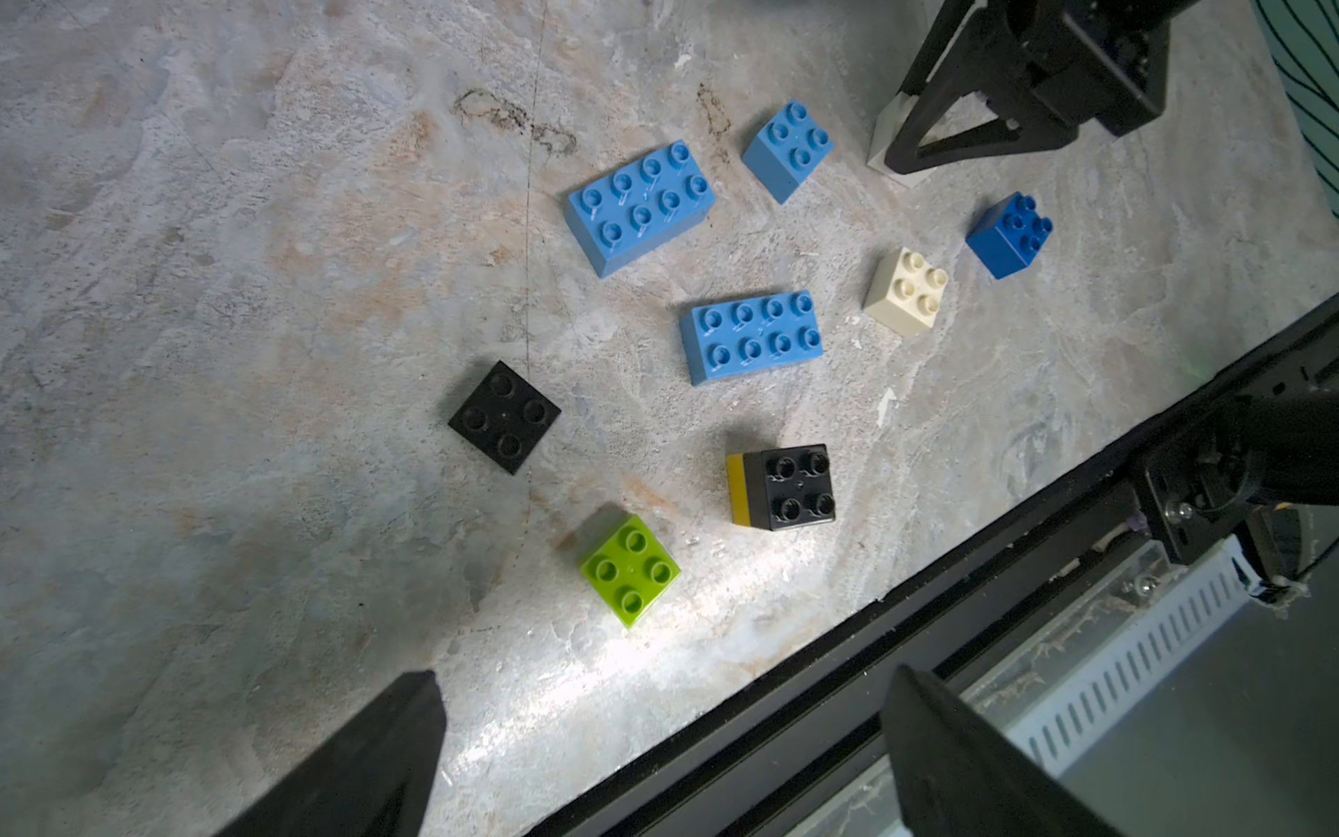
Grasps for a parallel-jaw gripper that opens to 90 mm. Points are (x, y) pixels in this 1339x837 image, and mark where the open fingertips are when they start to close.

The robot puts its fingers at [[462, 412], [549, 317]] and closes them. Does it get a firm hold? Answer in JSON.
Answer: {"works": false, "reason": "finger_hits_object"}

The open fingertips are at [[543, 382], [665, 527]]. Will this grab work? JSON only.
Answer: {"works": false, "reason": "finger_hits_object"}

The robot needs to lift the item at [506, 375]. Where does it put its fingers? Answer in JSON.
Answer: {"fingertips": [[455, 379], [559, 461]]}

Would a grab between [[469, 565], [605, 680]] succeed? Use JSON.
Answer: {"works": false, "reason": "misses"}

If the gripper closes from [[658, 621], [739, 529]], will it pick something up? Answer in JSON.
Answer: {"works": false, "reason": "misses"}

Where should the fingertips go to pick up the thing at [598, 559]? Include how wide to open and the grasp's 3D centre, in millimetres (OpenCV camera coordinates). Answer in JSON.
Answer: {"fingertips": [[578, 612], [668, 519]], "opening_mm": 54, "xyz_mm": [-16, 57, 207]}

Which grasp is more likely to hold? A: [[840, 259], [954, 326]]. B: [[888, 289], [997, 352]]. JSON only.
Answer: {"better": "A", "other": "finger_hits_object"}

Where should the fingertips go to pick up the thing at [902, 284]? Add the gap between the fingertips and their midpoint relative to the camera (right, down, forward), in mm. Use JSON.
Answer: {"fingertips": [[855, 266], [938, 331]], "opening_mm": 61, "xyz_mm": [132, -66, 262]}

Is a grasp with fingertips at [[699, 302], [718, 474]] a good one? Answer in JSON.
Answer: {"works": false, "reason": "finger_hits_object"}

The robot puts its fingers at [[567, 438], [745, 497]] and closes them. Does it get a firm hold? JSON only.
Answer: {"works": false, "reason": "finger_hits_object"}

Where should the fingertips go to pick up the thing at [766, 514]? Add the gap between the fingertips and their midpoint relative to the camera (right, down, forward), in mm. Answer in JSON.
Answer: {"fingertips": [[688, 455], [845, 518]], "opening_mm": 85, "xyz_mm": [51, 28, 223]}

